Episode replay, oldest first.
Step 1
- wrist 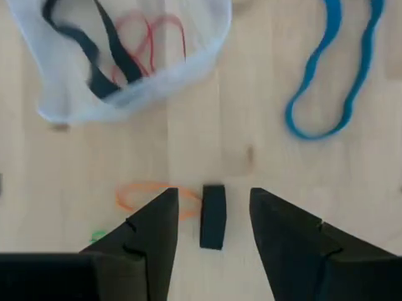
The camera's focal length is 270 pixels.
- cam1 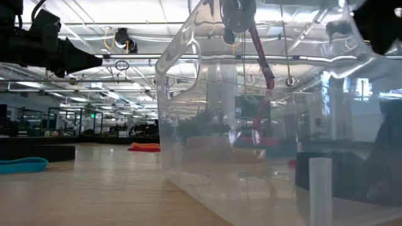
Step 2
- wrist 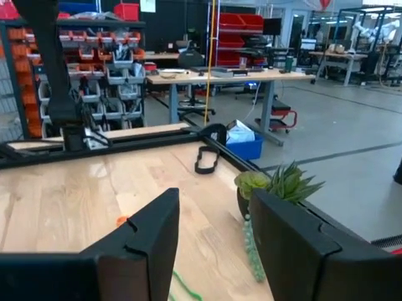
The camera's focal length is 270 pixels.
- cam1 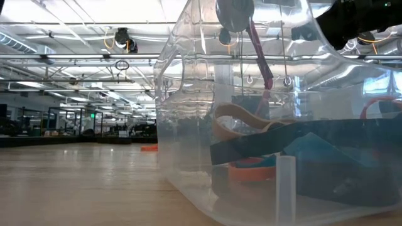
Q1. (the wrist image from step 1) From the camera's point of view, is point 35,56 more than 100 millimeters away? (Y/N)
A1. Y.

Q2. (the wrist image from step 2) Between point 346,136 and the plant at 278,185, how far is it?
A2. That's roughly 3288 millimeters.

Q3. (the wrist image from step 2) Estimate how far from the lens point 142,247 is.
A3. It's 60 millimeters away.

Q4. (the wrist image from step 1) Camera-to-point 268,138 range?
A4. Depth: 227 millimeters.

